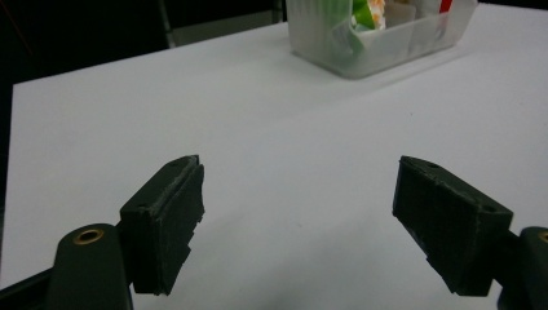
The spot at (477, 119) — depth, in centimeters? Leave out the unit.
24.8
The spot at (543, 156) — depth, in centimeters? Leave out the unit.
20.8
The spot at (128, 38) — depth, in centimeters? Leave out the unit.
125.6
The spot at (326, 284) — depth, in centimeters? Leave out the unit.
14.1
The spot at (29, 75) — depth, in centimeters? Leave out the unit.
131.2
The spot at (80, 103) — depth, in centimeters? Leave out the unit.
29.5
